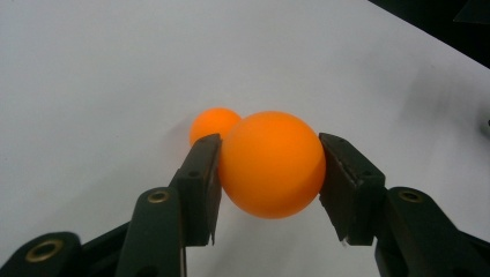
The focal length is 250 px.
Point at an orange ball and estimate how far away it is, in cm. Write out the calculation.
Location: (216, 119)
Edge pixels: (191, 129), (240, 117)
Size in pixels = sqrt((240 - 191)^2 + (129 - 117)^2) = 50 px
Real size ≈ 3.2 cm
Depth = focal length * real size / size in pixels = 250 * 3.2 / 50 = 16.0 cm
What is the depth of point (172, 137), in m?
0.187
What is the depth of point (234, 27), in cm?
28.2
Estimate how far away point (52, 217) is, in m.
0.141
